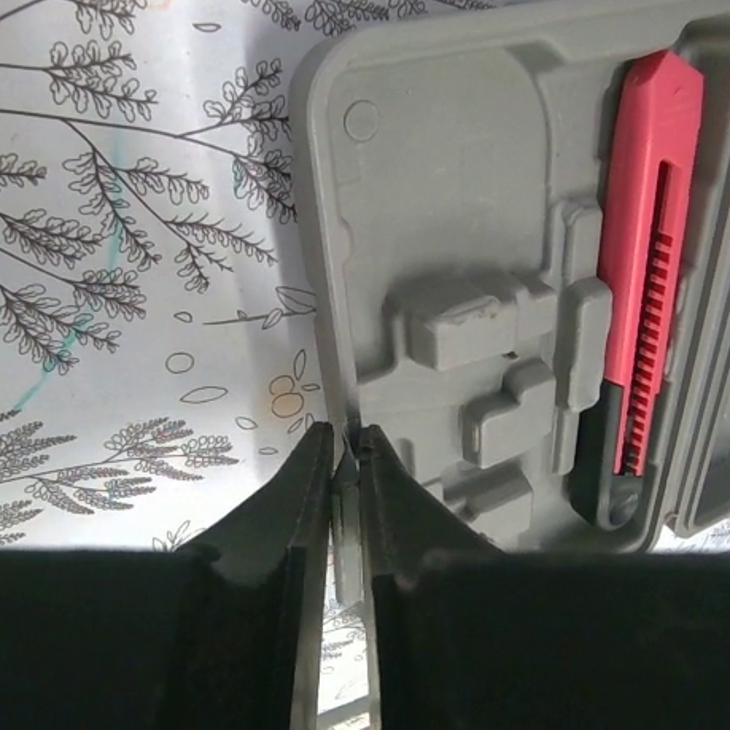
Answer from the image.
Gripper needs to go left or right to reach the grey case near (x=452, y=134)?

right

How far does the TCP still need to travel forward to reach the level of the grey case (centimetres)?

5.0 centimeters

